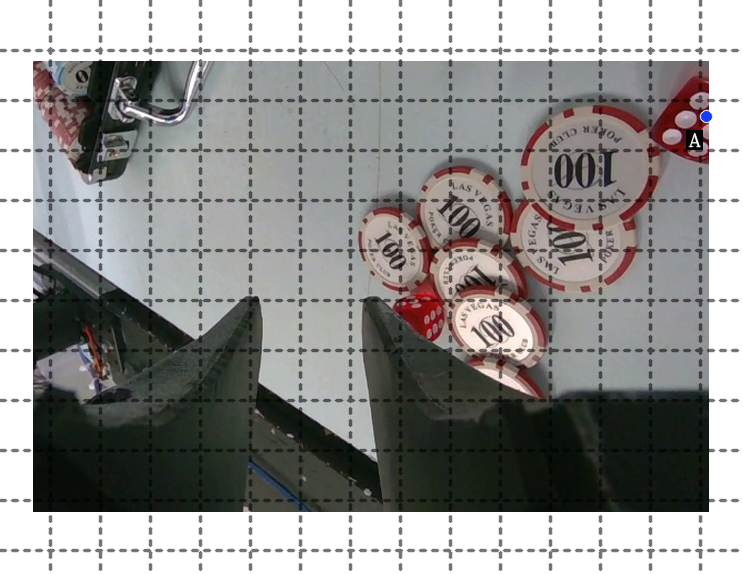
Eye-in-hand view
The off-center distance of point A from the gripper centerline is 0.100 meters to the right.
